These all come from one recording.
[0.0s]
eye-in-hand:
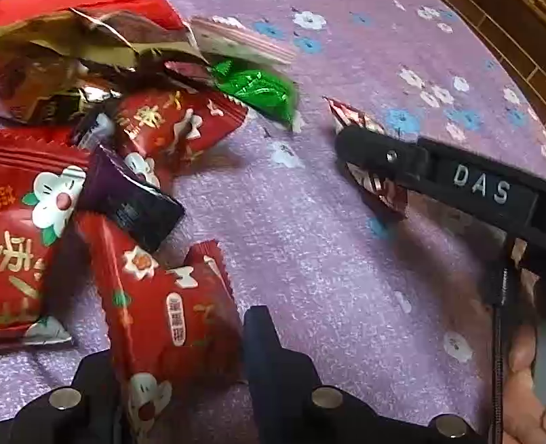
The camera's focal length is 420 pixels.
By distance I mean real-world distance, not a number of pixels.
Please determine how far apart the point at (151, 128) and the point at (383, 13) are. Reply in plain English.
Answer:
The distance is about 35.4 centimeters.
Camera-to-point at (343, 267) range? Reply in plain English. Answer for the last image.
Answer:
It's 17.6 centimeters away.
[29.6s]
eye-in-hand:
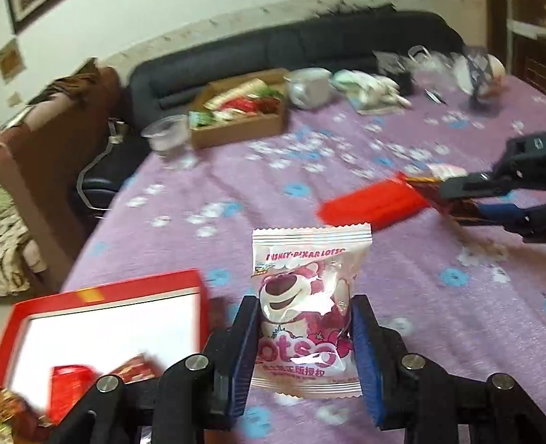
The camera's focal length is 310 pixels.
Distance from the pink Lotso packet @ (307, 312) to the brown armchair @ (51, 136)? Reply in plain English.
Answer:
They're about 143.2 centimeters apart.
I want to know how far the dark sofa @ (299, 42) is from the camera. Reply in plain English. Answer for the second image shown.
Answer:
Somewhere near 130.9 centimeters.
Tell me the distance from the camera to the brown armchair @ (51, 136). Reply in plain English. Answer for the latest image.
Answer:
105.1 centimeters or so.
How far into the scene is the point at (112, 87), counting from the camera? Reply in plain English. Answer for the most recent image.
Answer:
Estimated at 148.2 centimeters.
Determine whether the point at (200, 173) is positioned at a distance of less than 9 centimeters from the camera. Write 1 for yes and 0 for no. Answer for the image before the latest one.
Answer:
0
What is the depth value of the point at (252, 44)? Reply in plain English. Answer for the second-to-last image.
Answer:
It's roughly 19.4 centimeters from the lens.
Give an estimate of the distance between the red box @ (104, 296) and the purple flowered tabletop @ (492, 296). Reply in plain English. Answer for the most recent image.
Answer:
Straight line: 34.5 centimeters.
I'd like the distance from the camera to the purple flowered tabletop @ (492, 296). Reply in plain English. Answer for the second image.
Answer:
19.7 centimeters, roughly.
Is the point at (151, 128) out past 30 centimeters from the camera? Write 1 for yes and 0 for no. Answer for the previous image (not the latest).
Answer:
0
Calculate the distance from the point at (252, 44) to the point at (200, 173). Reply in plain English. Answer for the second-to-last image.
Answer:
Roughly 7.3 centimeters.
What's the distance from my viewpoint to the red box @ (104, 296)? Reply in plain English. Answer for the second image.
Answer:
25.7 centimeters from the camera.
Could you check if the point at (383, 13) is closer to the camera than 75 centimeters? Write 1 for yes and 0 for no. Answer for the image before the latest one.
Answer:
1
